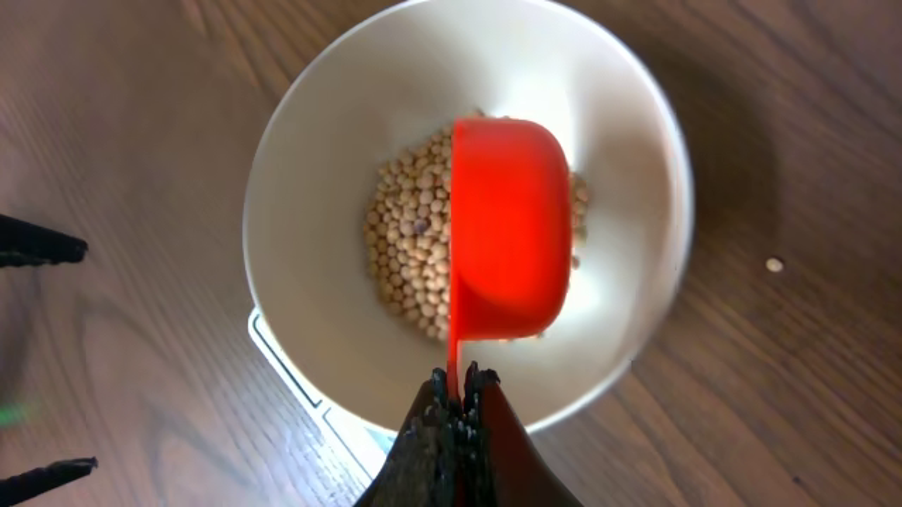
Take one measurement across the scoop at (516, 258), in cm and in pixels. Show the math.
Actual size: about 2.6 cm
Endpoints: (451, 257), (569, 260)
Size in pixels = sqrt((569 - 451)^2 + (260 - 257)^2) = 118 px
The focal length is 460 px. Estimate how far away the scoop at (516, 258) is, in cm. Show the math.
Distance = focal length * actual size / size in pixels = 460 * 2.6 / 118 = 10.1 cm
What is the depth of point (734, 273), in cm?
22.7
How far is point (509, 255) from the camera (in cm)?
9.5
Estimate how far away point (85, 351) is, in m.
0.341
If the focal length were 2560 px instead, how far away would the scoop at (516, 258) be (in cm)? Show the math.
Distance = focal length * actual size / size in pixels = 2560 * 2.6 / 118 = 56.4 cm
